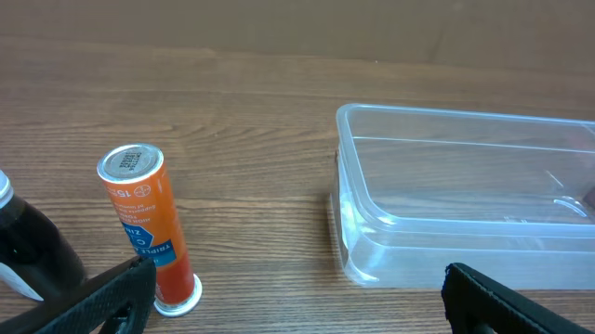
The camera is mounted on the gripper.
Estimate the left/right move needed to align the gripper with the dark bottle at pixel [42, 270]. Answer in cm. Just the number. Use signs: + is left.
+15.1

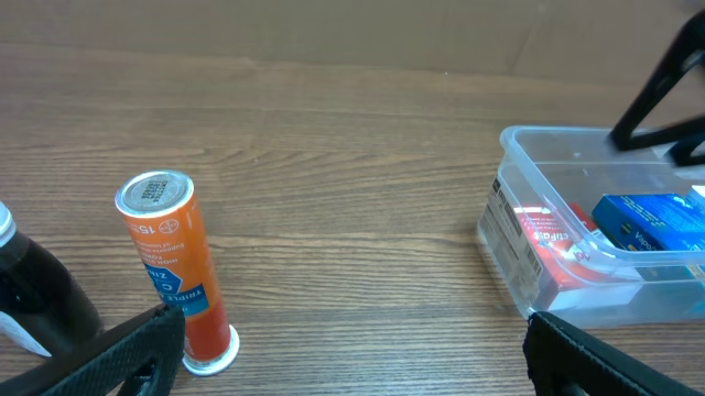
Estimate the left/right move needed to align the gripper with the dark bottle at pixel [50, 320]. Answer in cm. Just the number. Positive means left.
+15.2

